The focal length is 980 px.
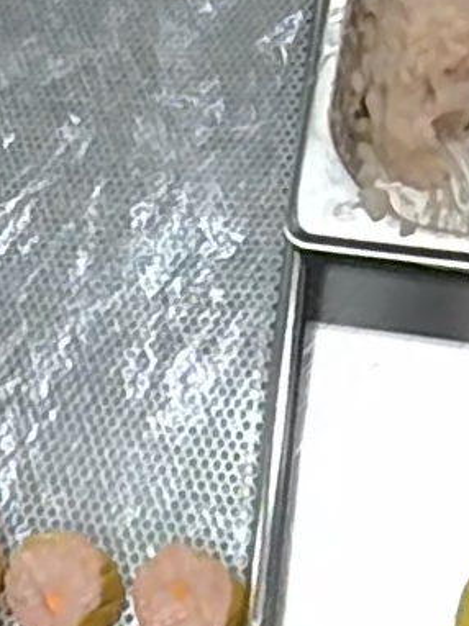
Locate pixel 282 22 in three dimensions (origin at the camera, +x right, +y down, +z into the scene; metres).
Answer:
(0.024, -0.143, 0.471)

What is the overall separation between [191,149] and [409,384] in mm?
152

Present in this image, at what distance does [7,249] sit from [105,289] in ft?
0.173

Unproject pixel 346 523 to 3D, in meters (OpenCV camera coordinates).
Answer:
(0.053, 0.097, 0.475)

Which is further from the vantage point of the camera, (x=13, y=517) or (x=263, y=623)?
(x=13, y=517)

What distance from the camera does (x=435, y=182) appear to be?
1.550 ft

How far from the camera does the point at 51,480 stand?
42.0cm

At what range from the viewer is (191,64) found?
1.574 ft

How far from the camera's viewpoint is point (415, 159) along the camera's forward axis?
1.558ft

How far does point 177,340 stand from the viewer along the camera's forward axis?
0.434 metres

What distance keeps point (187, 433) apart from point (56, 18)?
232mm

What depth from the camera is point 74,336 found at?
44.2cm

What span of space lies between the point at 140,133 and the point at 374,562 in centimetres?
22.8

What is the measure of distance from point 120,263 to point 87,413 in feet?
0.227

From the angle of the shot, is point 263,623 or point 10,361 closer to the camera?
point 263,623

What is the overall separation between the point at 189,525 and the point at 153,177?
6.27 inches

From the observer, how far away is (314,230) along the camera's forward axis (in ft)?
1.319

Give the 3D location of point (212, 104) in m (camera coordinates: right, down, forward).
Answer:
(-0.011, -0.102, 0.469)

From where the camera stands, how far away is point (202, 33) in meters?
0.484

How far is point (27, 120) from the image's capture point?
0.484 metres
